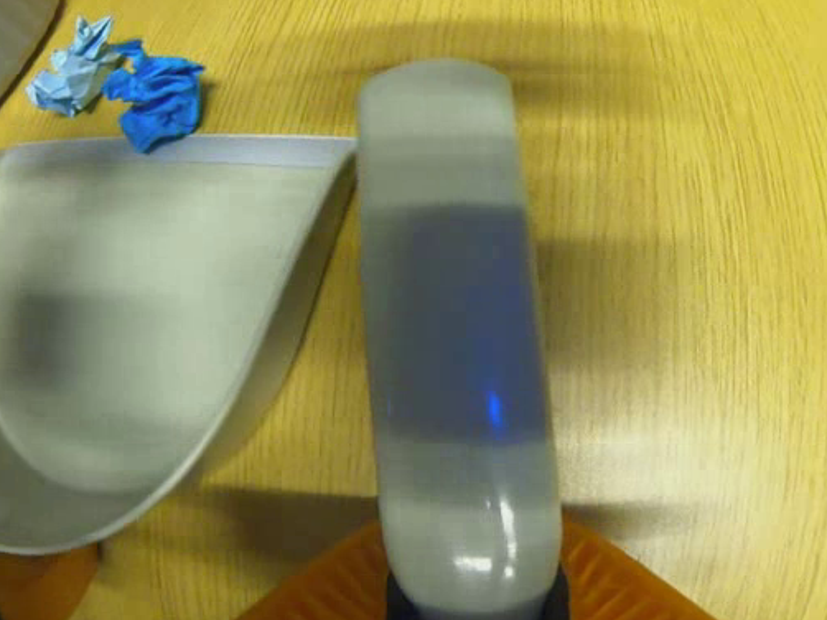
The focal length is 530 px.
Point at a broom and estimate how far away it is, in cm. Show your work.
Position in the image: (448, 330)
Endpoints: (380, 487), (555, 468)
Apparent size = sqrt((555 - 380)^2 + (487 - 468)^2) = 176 px
Actual size ≈ 3.4 cm
Depth = focal length * actual size / apparent size = 530 * 3.4 / 176 = 10.2 cm
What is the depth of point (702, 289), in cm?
14.6
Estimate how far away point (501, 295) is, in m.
0.101
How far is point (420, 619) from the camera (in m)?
0.091
